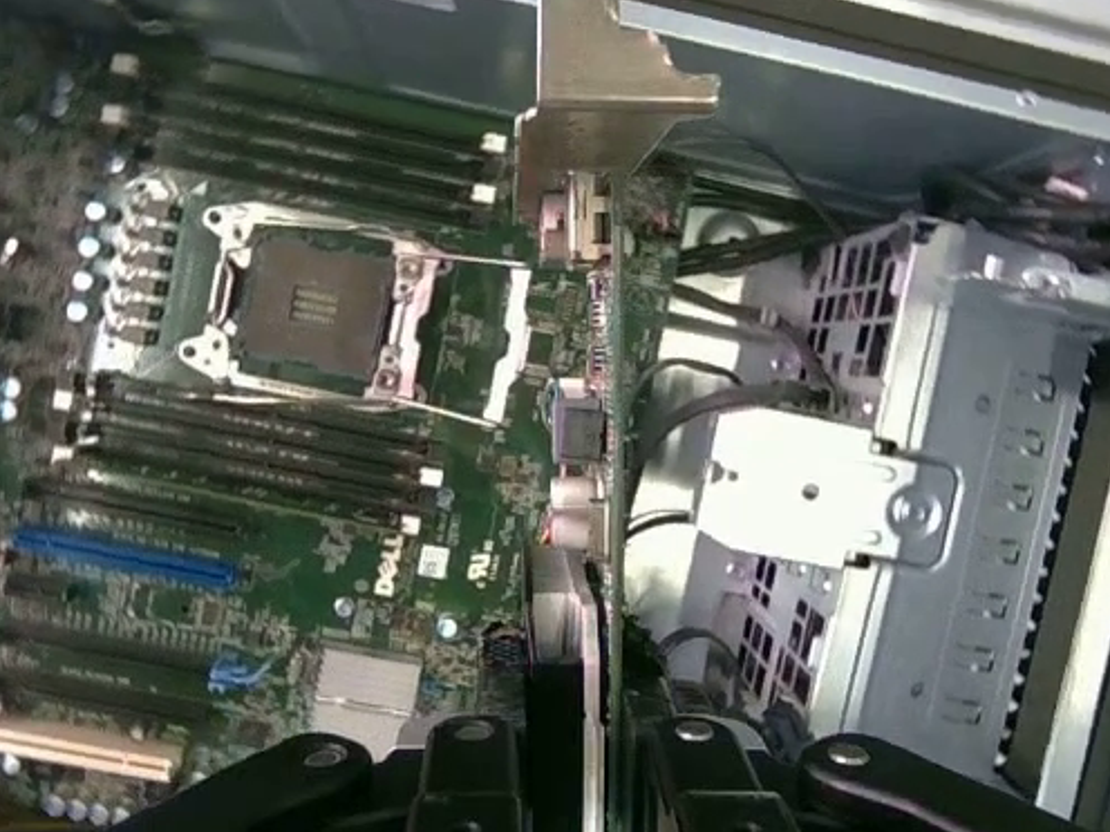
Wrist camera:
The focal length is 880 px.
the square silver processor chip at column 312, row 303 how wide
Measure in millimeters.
59 mm
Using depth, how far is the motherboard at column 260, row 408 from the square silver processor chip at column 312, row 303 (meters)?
0.05 m
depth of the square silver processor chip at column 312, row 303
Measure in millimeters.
361 mm
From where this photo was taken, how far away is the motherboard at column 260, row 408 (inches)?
14 in
